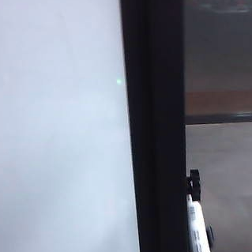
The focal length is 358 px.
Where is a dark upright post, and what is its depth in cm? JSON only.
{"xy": [158, 142], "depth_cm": 23.4}
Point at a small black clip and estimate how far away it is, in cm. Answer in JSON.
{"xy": [193, 184], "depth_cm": 25.6}
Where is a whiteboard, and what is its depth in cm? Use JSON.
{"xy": [18, 142], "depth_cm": 24.4}
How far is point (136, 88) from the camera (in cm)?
22.7
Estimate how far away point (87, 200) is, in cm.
26.5
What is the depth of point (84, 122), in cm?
24.0
